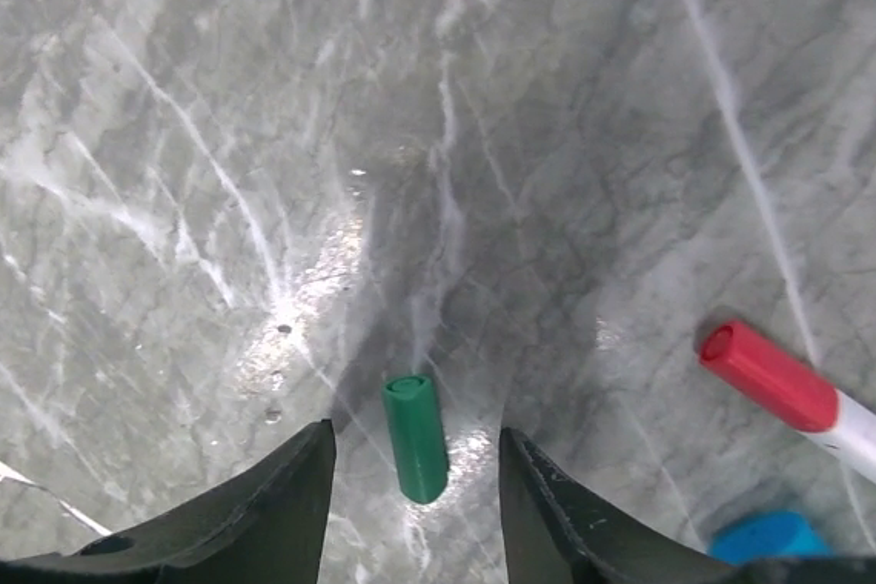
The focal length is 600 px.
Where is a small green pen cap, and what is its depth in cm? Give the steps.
Position in the image: (409, 401)
Opposite edges: (393, 444), (442, 434)
Size in the image = sqrt((442 - 393)^2 + (444 - 434)^2) = 50 px
True size ≈ 1.2 cm
Depth = focal length * true size / size in the image = 600 * 1.2 / 50 = 14.4 cm
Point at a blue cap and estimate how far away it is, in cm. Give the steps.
Position in the image: (783, 532)
Opposite edges: (714, 541), (815, 532)
Size in the image = sqrt((815 - 714)^2 + (541 - 532)^2) = 101 px
True size ≈ 2.4 cm
Depth = focal length * true size / size in the image = 600 * 2.4 / 101 = 14.3 cm
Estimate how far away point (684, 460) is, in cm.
15.1
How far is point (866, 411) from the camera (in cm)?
13.5
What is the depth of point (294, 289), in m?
0.142
